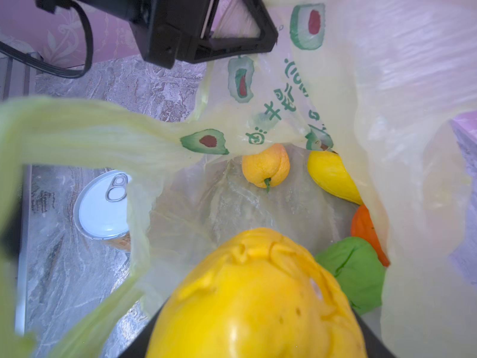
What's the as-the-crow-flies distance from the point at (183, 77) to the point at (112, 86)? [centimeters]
approximately 13.4 centimeters
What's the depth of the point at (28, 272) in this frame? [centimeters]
approximately 25.1 centimeters
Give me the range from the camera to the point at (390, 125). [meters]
approximately 0.092 meters
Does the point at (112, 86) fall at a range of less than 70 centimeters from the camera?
yes
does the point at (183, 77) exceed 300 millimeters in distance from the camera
yes
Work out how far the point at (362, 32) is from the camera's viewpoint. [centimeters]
approximately 9.5 centimeters
